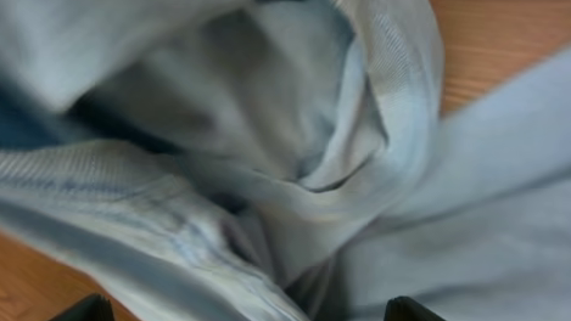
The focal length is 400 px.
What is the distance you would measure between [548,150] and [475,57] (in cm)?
6.7

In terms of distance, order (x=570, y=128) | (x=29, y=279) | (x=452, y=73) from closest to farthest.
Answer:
(x=570, y=128) < (x=452, y=73) < (x=29, y=279)

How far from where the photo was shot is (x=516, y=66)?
0.24 m

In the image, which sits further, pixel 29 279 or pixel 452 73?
pixel 29 279

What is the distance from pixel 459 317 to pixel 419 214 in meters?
0.07

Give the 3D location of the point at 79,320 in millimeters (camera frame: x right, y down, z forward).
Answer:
(-40, 31, 73)

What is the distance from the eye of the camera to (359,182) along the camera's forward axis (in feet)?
0.81

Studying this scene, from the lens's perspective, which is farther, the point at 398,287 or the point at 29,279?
the point at 29,279

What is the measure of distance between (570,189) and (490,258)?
57 millimetres

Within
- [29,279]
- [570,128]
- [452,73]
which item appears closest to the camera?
[570,128]

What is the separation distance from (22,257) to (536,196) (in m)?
0.49

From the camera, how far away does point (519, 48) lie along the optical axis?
0.796 ft

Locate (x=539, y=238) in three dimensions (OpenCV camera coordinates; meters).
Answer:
(0.143, 0.045, 0.236)

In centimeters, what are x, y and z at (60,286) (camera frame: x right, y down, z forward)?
(-23.9, 13.4, 39.3)

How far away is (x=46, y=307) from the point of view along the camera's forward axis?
15.81 inches

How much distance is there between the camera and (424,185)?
0.26 m

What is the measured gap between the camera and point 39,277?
1.336 feet

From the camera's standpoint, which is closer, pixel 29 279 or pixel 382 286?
pixel 382 286

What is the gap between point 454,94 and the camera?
255 mm

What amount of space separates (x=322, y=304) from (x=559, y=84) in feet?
0.65

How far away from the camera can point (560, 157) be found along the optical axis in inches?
9.18

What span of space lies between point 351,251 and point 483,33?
6.26 inches

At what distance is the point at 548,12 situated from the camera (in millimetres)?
238
